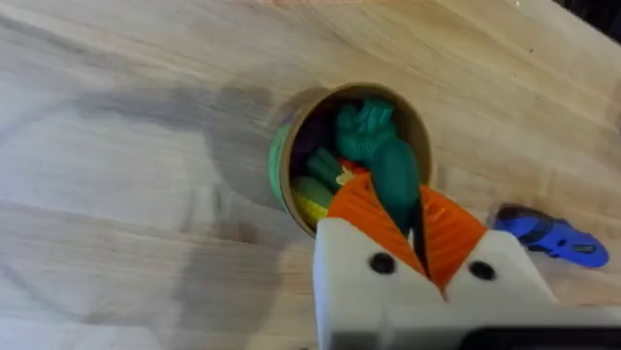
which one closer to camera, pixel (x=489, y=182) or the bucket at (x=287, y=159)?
the bucket at (x=287, y=159)
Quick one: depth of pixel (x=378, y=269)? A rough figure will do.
11 cm
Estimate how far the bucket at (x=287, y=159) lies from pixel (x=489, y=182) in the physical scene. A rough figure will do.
34 cm
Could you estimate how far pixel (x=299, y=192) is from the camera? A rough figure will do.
30 cm
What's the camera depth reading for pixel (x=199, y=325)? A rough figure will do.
35 cm
